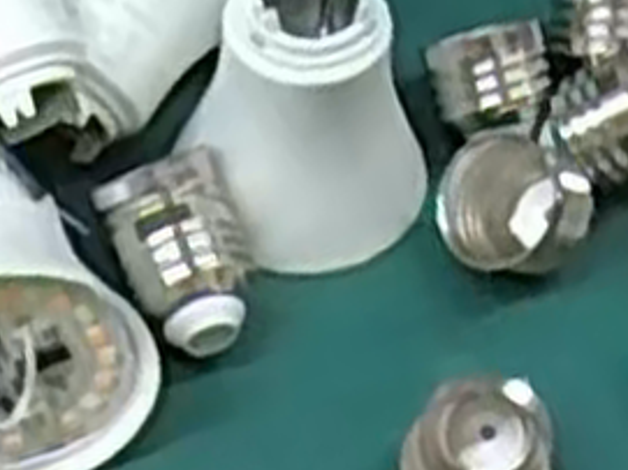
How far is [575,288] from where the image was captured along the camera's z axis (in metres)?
0.377

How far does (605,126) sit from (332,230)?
0.059 m

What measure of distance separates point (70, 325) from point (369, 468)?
6.5 centimetres

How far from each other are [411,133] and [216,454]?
81mm

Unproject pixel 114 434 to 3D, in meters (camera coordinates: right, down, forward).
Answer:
(-0.037, 0.037, 0.343)

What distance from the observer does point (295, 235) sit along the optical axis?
1.211 ft

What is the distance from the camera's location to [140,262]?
1.163 feet

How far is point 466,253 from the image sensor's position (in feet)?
1.227

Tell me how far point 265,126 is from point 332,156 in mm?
14

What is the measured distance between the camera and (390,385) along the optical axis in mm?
362

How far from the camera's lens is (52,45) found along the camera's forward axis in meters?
0.349

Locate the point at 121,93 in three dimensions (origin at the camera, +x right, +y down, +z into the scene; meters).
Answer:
(-0.039, -0.028, 0.374)

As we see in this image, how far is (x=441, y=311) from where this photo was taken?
0.372m

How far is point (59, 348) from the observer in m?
0.330

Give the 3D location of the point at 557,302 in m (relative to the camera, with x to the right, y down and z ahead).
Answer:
(0.049, 0.014, 0.375)

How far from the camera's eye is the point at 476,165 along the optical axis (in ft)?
1.226
